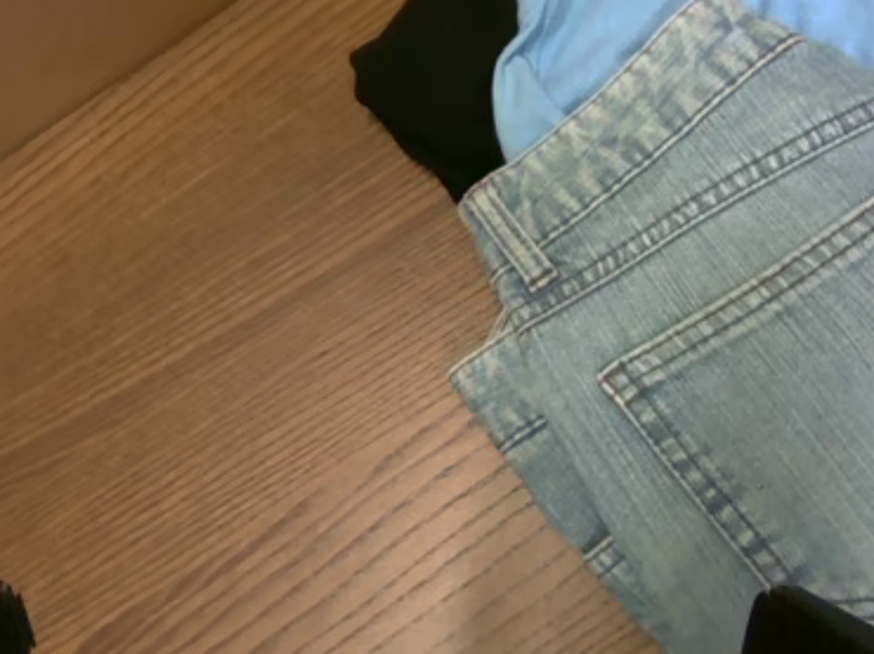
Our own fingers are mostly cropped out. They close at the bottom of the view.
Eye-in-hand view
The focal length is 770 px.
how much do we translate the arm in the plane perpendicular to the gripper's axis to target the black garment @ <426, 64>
right by 1.6 cm, up by 4.3 cm
